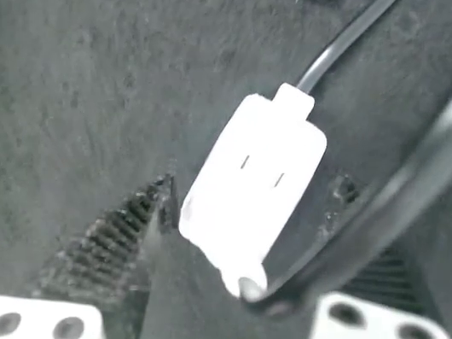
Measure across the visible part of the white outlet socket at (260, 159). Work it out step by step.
Physical span ≈ 6.1 cm
Edges: (216, 266), (291, 86)
Span in the image = sqrt((291 - 216)^2 + (266 - 86)^2) = 195 px
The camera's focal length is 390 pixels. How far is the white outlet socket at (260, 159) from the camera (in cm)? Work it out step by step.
Distance = focal length * physical span / span in the image = 390 * 6.1 / 195 = 12.2 cm
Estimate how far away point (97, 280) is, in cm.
8.6
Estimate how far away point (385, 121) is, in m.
0.133
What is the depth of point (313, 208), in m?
0.140
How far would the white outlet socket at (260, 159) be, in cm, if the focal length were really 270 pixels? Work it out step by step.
Distance = focal length * physical span / span in the image = 270 * 6.1 / 195 = 8.4 cm
